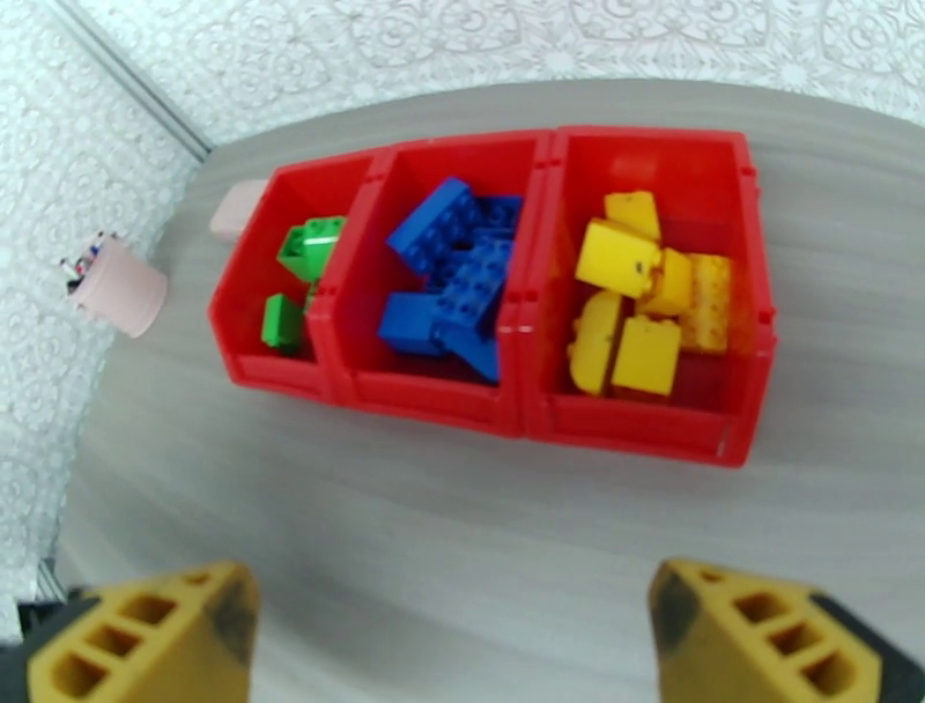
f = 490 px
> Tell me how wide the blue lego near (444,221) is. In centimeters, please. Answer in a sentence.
Measured across, the blue lego near (444,221) comes to 3.5 cm.
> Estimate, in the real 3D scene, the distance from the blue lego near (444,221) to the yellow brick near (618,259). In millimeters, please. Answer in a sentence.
The blue lego near (444,221) and the yellow brick near (618,259) sit about 117 mm from each other.
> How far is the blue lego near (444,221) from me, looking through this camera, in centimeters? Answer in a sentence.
From the lens, the blue lego near (444,221) is about 30.6 cm away.
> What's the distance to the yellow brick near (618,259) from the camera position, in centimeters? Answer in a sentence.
Relative to the camera, the yellow brick near (618,259) sits at a depth of 24.6 cm.
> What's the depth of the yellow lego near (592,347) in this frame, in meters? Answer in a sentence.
The depth of the yellow lego near (592,347) is 0.250 m.
